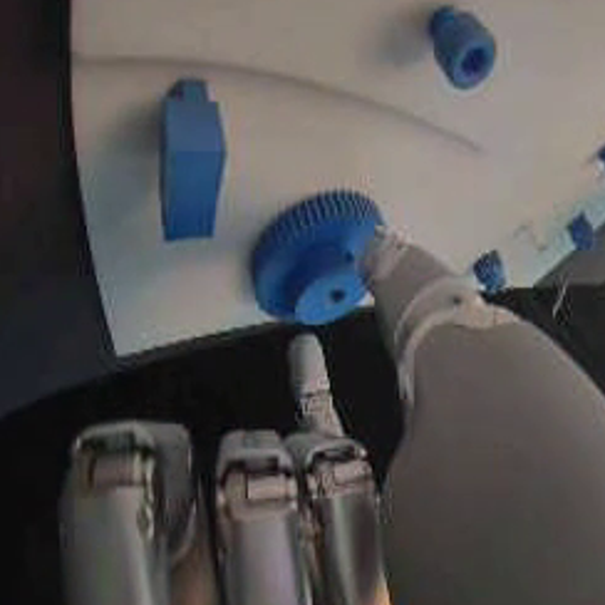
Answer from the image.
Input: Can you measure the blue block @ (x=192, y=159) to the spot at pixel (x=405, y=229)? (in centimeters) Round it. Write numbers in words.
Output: Twelve centimetres
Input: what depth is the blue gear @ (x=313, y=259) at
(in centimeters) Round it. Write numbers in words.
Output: Thirteen centimetres
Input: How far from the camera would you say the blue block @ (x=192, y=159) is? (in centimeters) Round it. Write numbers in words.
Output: Seven centimetres
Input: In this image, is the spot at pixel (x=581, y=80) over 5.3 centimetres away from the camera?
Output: Yes
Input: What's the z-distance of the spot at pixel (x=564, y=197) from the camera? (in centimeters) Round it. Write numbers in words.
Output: Eighteen centimetres
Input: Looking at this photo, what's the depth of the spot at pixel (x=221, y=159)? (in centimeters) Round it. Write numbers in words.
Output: Seven centimetres
